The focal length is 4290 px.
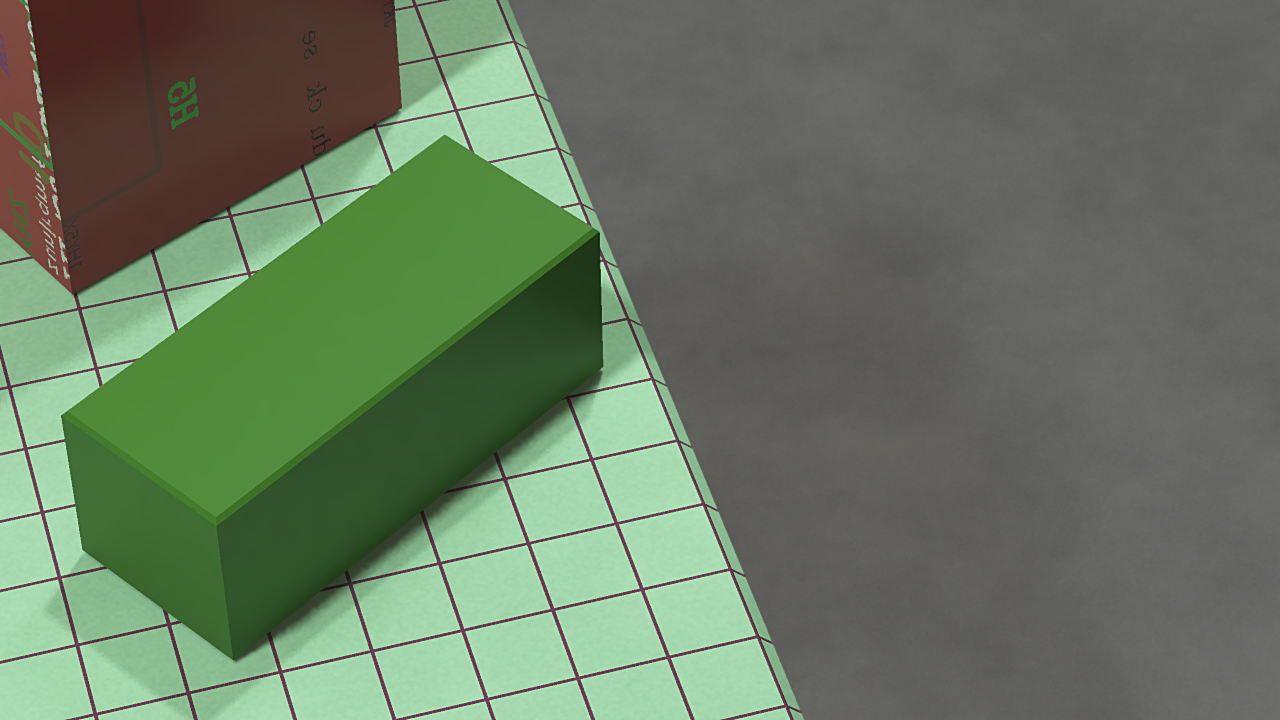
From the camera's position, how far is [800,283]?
1.569 meters

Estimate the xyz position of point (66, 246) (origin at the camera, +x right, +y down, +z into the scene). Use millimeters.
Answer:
(-81, -16, 603)

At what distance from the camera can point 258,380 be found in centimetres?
56.0

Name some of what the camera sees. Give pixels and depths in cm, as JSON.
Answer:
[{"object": "block", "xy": [335, 394], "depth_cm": 55.8}]

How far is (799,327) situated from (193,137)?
3.126ft

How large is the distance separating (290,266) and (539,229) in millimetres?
34

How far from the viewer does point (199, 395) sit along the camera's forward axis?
0.559m

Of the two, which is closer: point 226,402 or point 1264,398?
point 226,402

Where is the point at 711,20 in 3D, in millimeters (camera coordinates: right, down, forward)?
(28, -132, 1671)

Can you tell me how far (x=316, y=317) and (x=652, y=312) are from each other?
3.257 ft

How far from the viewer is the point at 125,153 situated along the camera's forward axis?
1.971 ft

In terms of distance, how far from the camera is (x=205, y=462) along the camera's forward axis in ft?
1.805

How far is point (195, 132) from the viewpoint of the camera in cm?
60.8

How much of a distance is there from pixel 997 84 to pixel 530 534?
1.084m

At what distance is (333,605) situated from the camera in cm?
57.0

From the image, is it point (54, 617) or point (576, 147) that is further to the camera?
point (576, 147)

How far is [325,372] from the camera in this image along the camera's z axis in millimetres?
561

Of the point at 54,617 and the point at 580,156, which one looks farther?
the point at 580,156
